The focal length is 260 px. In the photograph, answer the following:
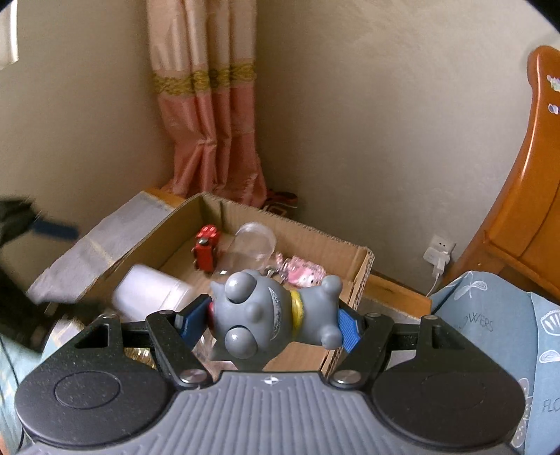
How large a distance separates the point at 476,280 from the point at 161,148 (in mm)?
916

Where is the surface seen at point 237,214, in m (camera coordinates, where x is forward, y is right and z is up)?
(0.357, -0.046, 0.035)

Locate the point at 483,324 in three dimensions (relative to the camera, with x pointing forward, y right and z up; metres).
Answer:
(0.389, 0.447, -0.179)

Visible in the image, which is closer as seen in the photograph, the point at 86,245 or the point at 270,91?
the point at 86,245

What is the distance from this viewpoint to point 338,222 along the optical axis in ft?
3.071

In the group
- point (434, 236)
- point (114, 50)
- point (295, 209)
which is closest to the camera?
point (114, 50)

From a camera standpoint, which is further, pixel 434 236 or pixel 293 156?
pixel 293 156

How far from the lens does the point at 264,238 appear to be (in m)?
0.326

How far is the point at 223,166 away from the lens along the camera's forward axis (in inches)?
26.42

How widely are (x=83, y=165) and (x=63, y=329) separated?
0.415 meters

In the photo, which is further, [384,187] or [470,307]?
[384,187]

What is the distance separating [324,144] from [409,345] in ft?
2.562

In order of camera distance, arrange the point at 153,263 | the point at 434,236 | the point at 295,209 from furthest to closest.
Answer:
1. the point at 295,209
2. the point at 434,236
3. the point at 153,263

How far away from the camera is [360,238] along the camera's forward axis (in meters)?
0.920

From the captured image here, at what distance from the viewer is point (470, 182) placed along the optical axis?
1.874ft

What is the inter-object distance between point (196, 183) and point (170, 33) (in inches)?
15.89

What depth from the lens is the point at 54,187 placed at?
443 mm

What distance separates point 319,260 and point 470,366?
29.0cm

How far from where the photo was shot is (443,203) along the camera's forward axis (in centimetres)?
66.0

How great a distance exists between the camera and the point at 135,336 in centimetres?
8.5

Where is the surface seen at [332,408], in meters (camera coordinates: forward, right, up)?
(0.046, 0.013, -0.036)

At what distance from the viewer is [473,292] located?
0.457 m

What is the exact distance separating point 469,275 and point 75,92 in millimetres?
1027
